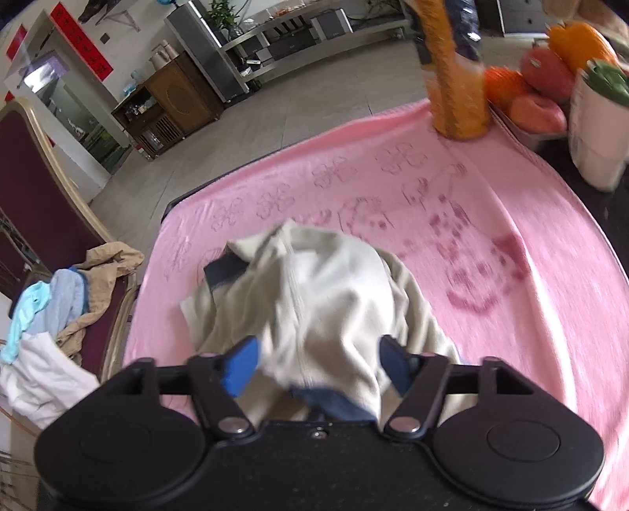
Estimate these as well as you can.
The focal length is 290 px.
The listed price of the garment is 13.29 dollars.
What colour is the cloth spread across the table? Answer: The cloth is pink.
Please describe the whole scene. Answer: A crumpled beige garment with dark blue parts lies on a pink, patterned cloth in front of a black gripper. Fruit and an orange container stand at the far right of the table, while a chair at the left holds a pile of clothing. The room behind has a tiled floor, a wooden cabinet and a long, low stand with items on it.
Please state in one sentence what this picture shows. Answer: A black gripper with blue-tipped jaws is positioned over a crumpled light-coloured garment lying on a pink cloth-covered table.
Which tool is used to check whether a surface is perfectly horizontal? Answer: A spirit level
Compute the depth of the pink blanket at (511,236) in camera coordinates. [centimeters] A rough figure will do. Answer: 24 centimetres
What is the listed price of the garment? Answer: 13.29 dollars
